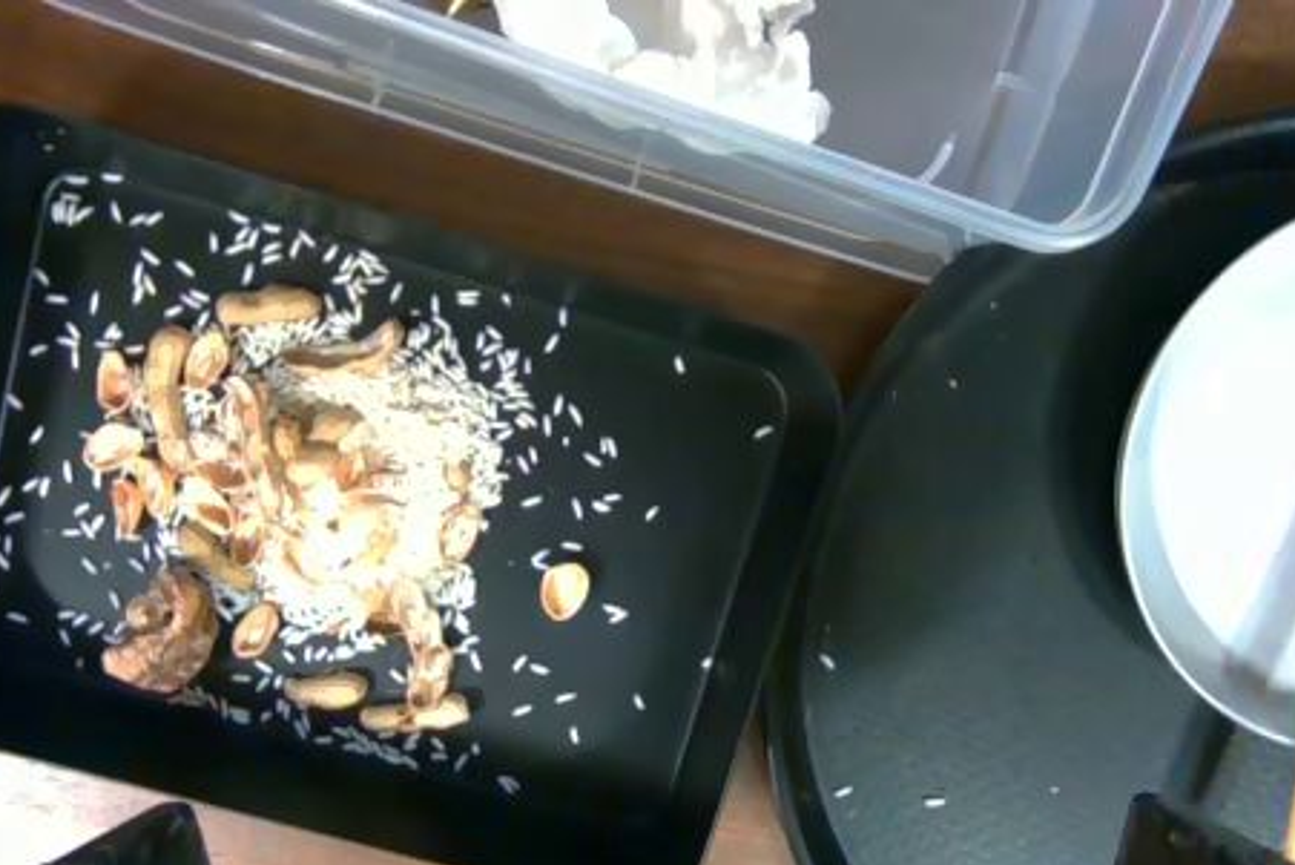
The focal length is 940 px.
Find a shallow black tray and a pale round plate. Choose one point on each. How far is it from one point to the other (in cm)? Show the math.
Shallow black tray: at (590, 829), depth ≈ 33.2 cm
Pale round plate: at (1253, 418), depth ≈ 31.6 cm
Gap in the image plane ≈ 27.0 cm
Depth gap = 33.2 - 31.6 = 1.6 cm
Straight-line distance = √(gap in the image plane² + depth gap²) = √(27.0² + 1.6²) = 27.0 cm
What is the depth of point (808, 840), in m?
0.33
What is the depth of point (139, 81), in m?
0.29
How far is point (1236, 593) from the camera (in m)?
0.33
